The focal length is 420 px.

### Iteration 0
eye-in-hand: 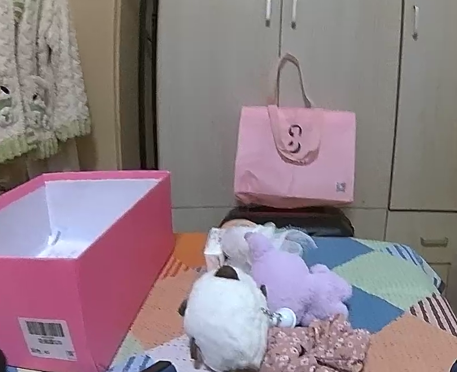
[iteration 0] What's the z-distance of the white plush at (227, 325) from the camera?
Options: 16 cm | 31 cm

31 cm

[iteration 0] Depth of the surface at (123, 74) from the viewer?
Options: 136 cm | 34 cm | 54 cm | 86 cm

136 cm


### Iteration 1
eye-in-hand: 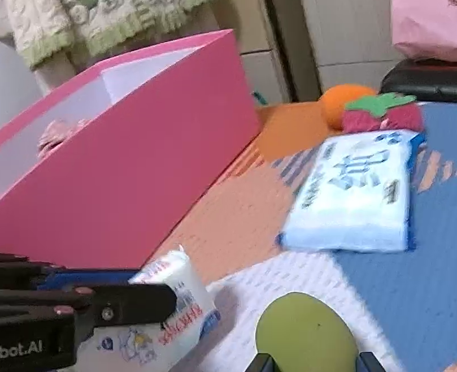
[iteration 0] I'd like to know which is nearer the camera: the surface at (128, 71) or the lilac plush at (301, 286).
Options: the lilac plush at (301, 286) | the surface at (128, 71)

the lilac plush at (301, 286)

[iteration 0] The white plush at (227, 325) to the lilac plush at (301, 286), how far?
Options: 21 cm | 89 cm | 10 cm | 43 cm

10 cm

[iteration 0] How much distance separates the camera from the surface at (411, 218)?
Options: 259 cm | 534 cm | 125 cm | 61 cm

125 cm

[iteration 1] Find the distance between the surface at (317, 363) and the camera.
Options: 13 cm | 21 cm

13 cm

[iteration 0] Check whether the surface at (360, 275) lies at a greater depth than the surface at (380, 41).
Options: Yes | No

No

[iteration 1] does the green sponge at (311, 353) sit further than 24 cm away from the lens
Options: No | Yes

No

